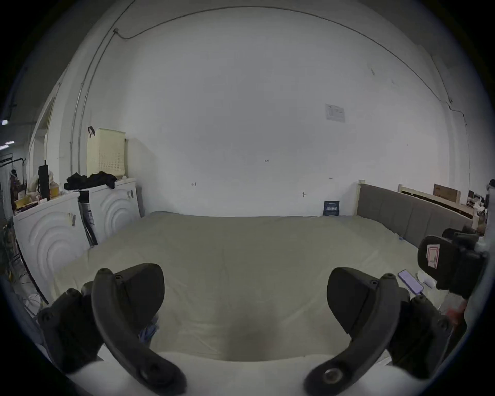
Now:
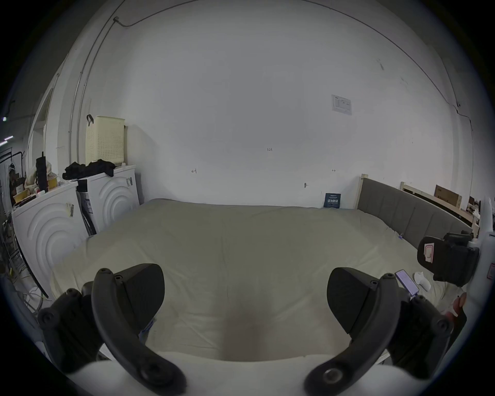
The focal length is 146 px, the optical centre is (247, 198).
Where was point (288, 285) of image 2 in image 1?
[290, 291]
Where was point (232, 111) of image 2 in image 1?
[230, 124]
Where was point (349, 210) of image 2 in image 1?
[349, 217]
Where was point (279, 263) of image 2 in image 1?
[279, 270]
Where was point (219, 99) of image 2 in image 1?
[217, 113]
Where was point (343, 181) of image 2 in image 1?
[341, 188]
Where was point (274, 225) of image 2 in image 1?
[274, 235]
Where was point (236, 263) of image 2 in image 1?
[237, 271]
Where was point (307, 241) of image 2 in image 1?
[307, 249]
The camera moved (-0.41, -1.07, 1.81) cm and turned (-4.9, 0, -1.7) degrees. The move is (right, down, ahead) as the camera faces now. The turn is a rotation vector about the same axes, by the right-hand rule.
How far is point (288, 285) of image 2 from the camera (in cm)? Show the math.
Match in image 1: (290, 291)
Lens distortion: too large to triangulate
Estimated depth ≈ 44.2 cm
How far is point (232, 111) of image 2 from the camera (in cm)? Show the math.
Match in image 1: (230, 124)
Lens distortion: too large to triangulate
Estimated depth ≈ 105.2 cm
